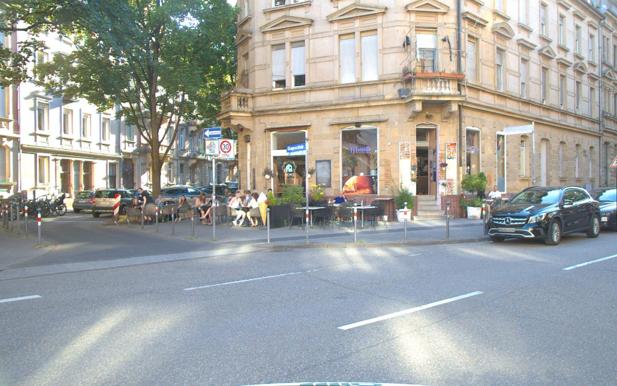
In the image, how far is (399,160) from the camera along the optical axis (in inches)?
842

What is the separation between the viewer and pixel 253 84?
2482 cm

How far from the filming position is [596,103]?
35.9m

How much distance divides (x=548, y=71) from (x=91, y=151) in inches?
1269

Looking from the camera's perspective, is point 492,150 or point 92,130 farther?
point 92,130

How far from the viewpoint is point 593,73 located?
3475cm

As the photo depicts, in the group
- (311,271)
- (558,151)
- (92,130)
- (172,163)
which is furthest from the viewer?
(172,163)

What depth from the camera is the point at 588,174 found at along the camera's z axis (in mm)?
34682

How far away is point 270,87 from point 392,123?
6137mm

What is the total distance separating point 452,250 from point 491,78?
13942 millimetres

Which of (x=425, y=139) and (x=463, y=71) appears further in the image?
(x=425, y=139)

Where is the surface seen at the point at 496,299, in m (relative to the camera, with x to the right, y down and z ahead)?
(2.46, 1.40, 6.97)

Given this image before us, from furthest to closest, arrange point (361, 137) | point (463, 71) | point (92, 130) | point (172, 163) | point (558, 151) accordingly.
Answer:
point (172, 163)
point (92, 130)
point (558, 151)
point (361, 137)
point (463, 71)

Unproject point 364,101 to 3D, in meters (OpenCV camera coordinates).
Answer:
(2.14, -3.56, 21.86)

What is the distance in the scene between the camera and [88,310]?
271 inches

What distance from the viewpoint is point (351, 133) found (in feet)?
79.8

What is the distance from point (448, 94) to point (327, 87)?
17.2 feet

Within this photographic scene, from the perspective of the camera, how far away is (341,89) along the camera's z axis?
22499 mm

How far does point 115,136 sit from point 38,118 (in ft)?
25.0

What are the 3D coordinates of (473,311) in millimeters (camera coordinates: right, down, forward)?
(1969, 1427, 6372)

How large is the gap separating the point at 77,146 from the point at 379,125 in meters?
25.8

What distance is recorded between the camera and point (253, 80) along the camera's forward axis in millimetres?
24781

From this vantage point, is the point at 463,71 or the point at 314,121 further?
the point at 314,121
